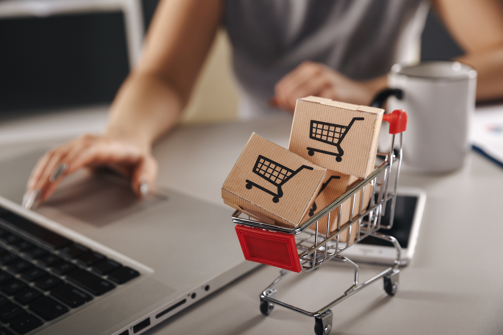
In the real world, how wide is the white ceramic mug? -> 9.0 centimeters
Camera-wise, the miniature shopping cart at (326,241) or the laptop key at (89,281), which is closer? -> The miniature shopping cart
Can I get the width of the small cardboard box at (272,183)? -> 4.4 centimeters
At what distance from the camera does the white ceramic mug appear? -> 53.5 centimeters
